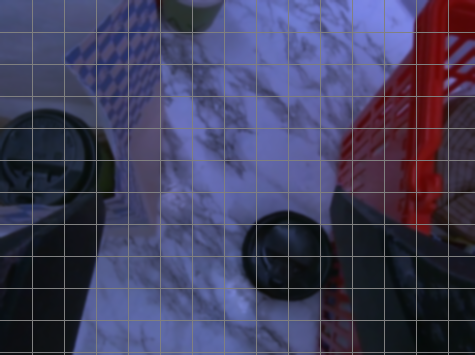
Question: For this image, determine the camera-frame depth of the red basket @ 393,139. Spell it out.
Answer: thirteen inches

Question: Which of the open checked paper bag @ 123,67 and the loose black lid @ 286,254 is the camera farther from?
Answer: the loose black lid

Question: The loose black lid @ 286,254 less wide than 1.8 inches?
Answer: no

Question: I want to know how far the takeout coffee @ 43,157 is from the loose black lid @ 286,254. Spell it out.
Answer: ten inches

